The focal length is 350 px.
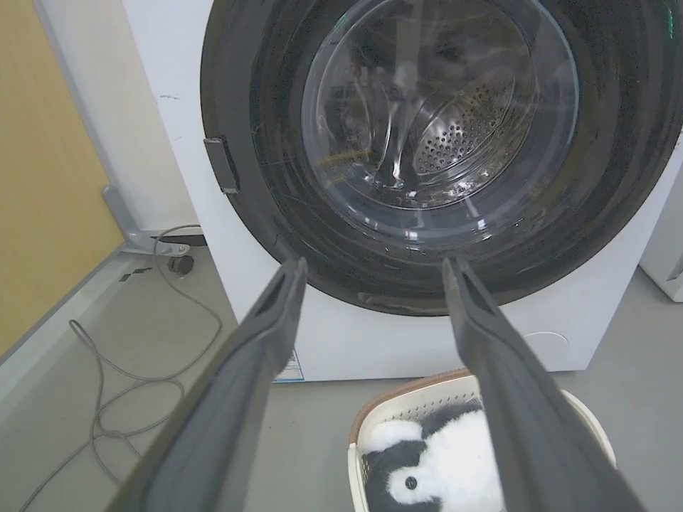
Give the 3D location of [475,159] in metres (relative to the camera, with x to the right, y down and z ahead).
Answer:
(0.171, -0.124, 0.431)

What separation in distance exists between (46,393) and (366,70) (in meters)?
0.91

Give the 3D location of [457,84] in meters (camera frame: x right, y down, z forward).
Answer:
(0.130, -0.195, 0.377)

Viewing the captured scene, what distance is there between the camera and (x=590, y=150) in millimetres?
342

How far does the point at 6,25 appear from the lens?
2.403 ft

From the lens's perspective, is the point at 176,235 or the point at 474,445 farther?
the point at 176,235

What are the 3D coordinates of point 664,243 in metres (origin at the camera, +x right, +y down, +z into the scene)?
(0.751, -0.027, 0.715)

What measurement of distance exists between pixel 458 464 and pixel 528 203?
13.29 inches

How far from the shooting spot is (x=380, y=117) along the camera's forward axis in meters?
0.41

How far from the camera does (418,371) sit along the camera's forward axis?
0.62m

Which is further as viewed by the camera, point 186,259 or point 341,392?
point 186,259

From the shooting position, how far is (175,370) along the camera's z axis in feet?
2.56

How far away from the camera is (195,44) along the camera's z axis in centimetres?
34.8

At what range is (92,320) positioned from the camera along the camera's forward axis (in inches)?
37.55

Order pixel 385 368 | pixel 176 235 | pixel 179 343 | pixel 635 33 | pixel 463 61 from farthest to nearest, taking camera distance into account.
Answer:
pixel 176 235
pixel 179 343
pixel 385 368
pixel 463 61
pixel 635 33

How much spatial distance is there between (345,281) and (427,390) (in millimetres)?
200

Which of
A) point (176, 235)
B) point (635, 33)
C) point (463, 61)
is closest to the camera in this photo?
point (635, 33)

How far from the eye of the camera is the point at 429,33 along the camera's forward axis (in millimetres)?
341

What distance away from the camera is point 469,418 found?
465 mm

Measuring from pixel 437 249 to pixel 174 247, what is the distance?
0.90 meters

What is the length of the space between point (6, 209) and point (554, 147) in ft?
3.37

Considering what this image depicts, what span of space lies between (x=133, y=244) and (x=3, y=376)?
1.433ft
